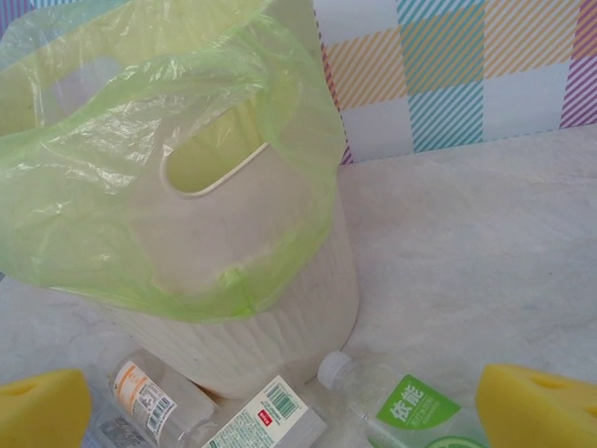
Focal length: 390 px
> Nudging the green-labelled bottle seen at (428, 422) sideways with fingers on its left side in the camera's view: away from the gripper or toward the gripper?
Away from the gripper
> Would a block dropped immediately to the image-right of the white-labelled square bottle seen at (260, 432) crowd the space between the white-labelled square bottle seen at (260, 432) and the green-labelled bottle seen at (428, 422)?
Yes
